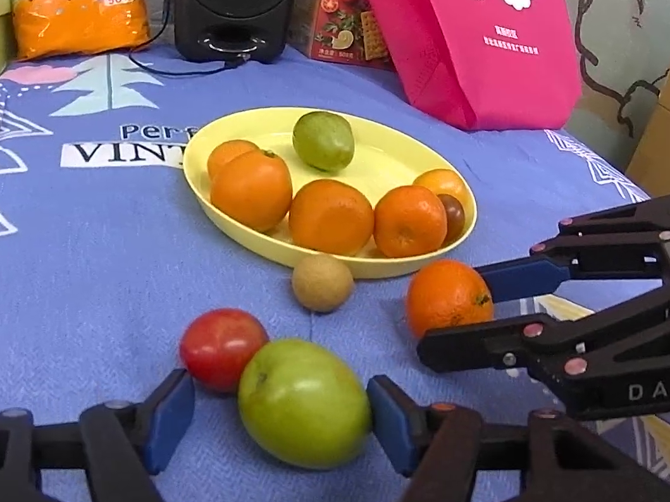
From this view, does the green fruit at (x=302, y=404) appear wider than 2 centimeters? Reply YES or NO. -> YES
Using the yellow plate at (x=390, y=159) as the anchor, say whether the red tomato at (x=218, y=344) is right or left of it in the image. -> left
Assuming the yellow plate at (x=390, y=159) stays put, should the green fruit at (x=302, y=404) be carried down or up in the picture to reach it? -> up
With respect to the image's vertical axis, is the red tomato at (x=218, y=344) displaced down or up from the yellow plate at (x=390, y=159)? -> down
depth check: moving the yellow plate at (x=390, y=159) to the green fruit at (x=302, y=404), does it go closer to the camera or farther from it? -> closer
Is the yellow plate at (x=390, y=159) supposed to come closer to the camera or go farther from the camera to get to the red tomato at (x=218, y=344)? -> closer
